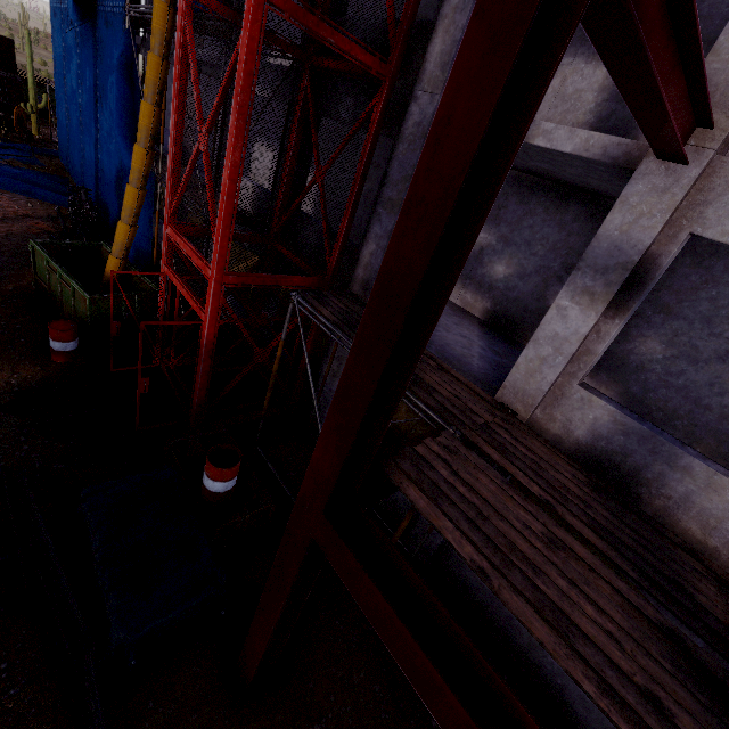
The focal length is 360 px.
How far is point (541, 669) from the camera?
611cm

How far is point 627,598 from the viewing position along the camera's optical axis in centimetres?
324

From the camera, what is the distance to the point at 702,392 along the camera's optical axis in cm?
727

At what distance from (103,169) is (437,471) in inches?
774

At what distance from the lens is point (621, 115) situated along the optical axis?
7.68m

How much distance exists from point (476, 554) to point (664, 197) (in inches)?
177

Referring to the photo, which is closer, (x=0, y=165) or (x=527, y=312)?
(x=527, y=312)

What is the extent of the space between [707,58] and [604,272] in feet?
7.49

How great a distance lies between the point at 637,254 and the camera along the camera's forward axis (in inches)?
175

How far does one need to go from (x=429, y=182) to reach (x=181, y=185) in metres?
7.02

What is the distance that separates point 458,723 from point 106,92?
66.9ft

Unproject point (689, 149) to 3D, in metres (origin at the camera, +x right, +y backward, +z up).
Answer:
(3.59, -4.03, 2.37)

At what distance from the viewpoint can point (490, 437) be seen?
475cm

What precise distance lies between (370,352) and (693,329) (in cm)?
812

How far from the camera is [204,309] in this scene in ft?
23.0

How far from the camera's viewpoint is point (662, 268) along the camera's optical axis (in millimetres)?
4422

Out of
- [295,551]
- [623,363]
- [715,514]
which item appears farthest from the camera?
[623,363]

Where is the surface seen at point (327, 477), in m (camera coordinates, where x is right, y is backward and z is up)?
(-0.30, -2.95, -0.92)

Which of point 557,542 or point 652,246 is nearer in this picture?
point 557,542

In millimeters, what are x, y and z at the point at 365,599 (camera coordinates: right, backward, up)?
(4, -2779, -1794)

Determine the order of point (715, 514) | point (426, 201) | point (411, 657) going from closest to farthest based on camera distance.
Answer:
point (426, 201), point (411, 657), point (715, 514)

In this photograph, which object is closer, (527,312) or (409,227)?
(409,227)

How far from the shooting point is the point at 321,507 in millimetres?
3055
